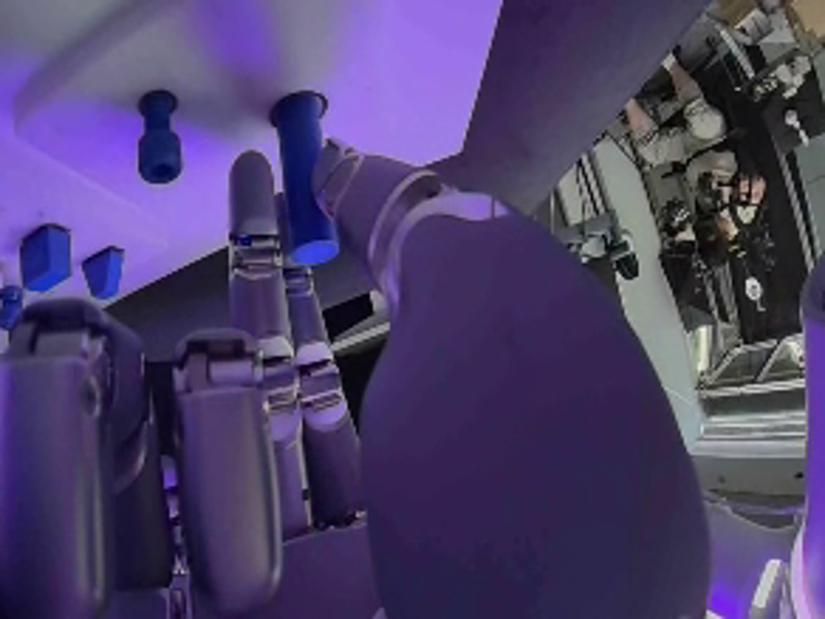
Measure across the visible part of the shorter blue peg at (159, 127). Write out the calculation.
Actual span ≈ 2.2 cm
Edge pixels: (159, 91), (159, 185)
Span in pixels = 185 − 91 = 94 px
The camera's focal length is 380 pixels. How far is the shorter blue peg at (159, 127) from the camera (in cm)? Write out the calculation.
Depth = focal length × actual span ÷ span in pixels = 380 × 2.2 ÷ 94 = 8.9 cm
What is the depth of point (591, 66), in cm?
18.9
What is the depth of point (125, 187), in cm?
12.4
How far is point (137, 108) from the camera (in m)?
0.095
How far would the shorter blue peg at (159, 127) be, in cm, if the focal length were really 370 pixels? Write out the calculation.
Depth = focal length × actual span ÷ span in pixels = 370 × 2.2 ÷ 94 = 8.7 cm
